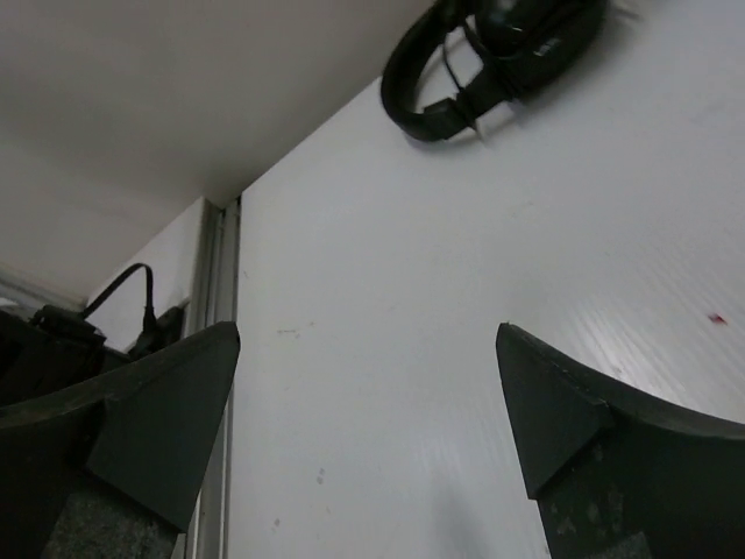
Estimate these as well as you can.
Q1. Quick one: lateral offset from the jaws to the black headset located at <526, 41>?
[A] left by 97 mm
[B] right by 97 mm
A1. B

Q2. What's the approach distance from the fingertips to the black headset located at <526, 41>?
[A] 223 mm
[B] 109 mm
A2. A

